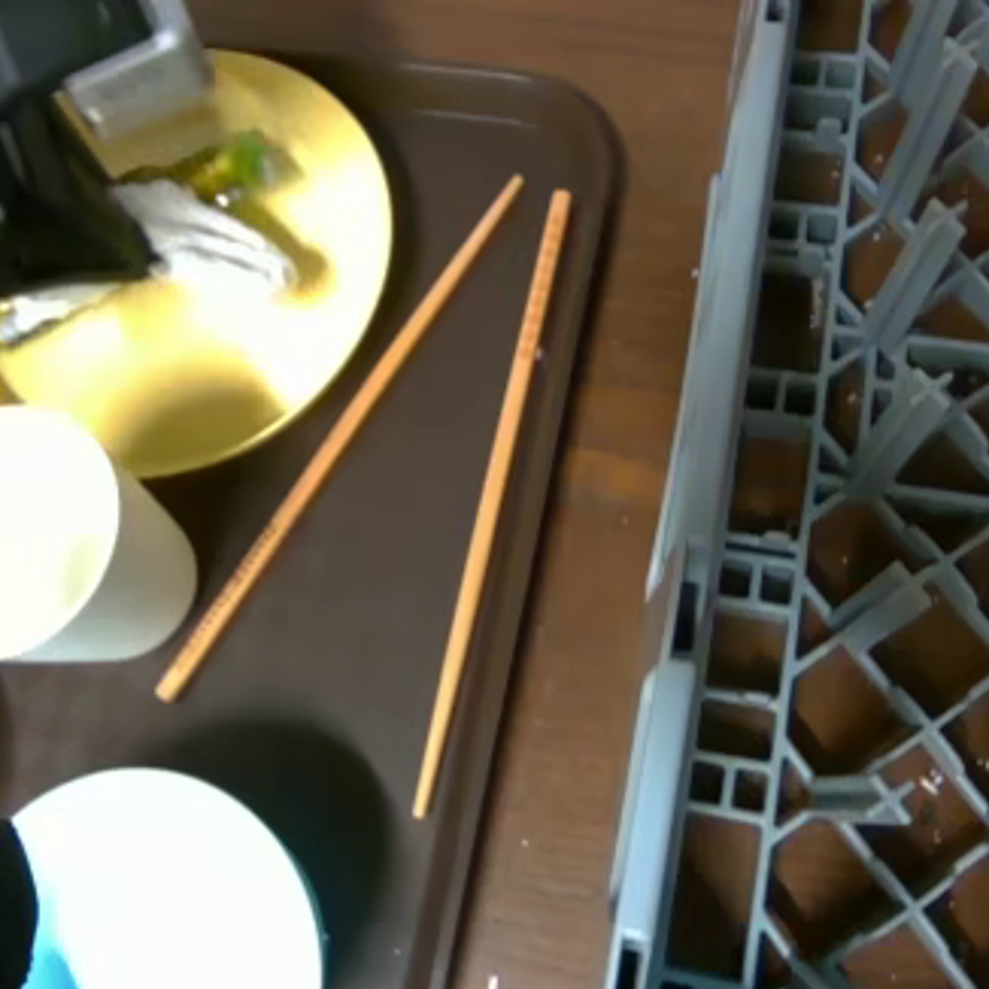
Question: From the camera's view, does the gripper sit left or right of the yellow plate at column 186, row 368?
Answer: right

Question: Measured directly from the gripper's fingertips, is the brown serving tray at column 295, row 726 more than 11 cm away? Reply YES or NO.
Answer: YES

Question: Say the robot moves its gripper 15 cm forward in the direction it's pointing. Would the fingertips end up past where they'd be level with the yellow plate at column 186, row 368? Reply YES or NO.
Answer: NO

Question: Tell me whether the yellow plate at column 186, row 368 needs to go down or up in the image to reach the brown serving tray at column 295, row 726.
Answer: down

